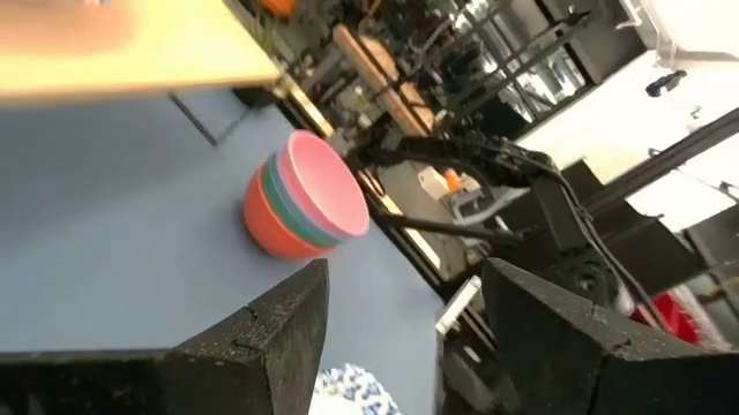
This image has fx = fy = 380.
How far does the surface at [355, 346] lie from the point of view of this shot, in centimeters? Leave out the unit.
56.8
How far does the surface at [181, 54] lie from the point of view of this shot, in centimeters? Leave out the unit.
32.7
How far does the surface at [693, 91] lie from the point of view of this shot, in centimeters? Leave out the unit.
456.1
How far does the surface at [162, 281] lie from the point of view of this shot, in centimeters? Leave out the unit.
37.5
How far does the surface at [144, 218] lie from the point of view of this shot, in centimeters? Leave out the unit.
40.2
